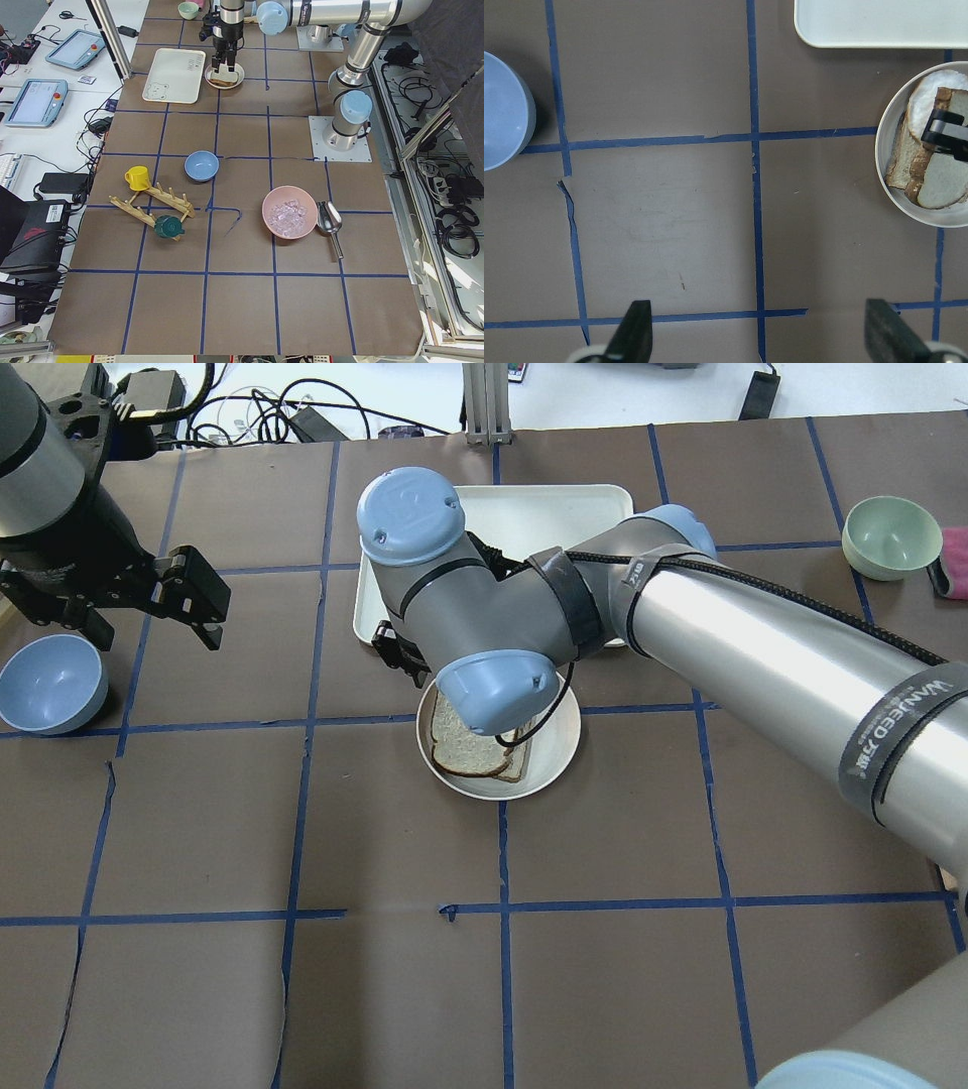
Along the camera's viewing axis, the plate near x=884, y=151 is 43.3 cm out.
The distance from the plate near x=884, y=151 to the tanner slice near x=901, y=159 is 2.1 cm.
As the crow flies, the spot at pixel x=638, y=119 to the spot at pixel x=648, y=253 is 17.4 cm.
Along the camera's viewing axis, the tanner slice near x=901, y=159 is 42.2 cm out.
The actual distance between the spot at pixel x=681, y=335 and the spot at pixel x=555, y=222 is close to 22.6 cm.
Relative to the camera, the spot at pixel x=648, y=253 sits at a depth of 46.3 cm.
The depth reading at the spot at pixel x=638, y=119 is 43.7 cm.
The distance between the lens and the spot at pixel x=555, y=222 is 45.6 cm.
